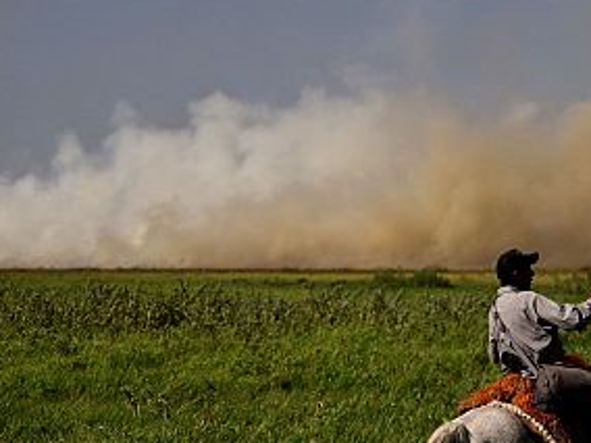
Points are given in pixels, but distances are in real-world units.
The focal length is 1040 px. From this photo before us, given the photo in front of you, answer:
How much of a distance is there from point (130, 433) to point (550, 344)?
23.3 ft

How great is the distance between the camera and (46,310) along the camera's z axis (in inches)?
1128

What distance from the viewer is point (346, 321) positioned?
1060 inches

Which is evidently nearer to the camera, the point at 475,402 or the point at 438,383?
the point at 475,402

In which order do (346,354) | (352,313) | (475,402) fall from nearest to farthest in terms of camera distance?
(475,402) < (346,354) < (352,313)

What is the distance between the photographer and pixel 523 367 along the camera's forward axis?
29.7ft

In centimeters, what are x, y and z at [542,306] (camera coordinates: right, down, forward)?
(208, 73, 860)

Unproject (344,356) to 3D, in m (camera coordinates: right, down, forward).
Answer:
(0.99, 2.63, 20.43)

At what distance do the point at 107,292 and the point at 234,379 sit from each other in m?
17.8

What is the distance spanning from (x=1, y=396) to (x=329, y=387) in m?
5.12

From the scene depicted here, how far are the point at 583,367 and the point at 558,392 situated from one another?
421 millimetres

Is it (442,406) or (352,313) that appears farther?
(352,313)

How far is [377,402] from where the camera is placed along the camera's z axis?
1614 centimetres

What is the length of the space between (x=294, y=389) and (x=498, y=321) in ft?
29.7

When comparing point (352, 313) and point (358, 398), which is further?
point (352, 313)

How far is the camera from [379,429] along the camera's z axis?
14.2m

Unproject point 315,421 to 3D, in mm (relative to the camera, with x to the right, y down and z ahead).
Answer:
(315, 2783, 14760)

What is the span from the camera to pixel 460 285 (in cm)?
5584

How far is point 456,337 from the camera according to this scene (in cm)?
2331

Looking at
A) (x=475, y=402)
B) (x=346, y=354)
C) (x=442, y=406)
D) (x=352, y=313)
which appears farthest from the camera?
(x=352, y=313)

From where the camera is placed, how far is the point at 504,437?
27.7 feet

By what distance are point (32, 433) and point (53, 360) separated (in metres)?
5.56

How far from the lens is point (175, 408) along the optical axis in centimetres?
1617
